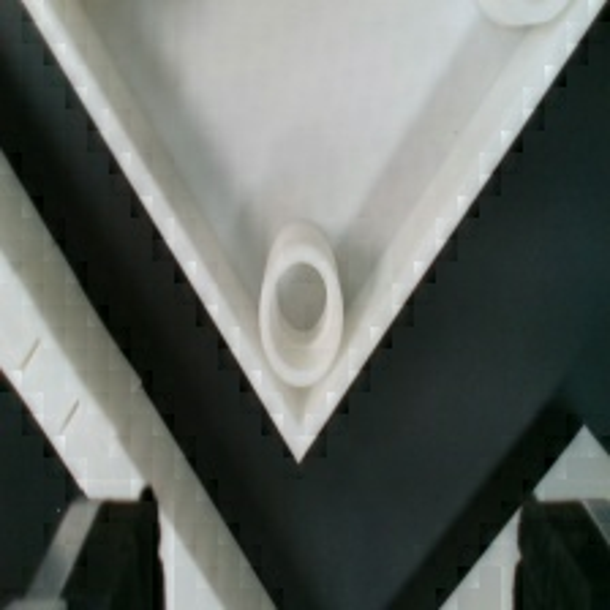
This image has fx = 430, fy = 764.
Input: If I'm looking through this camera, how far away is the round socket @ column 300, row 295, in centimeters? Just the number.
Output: 18.7
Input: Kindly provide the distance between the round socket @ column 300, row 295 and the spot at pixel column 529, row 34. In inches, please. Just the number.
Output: 4.2
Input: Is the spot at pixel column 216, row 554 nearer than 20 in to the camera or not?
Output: Yes.
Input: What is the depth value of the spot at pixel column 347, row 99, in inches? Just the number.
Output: 6.9
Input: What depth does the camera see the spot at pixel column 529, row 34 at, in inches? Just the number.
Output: 6.5
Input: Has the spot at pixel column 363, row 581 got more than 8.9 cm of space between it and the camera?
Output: Yes.
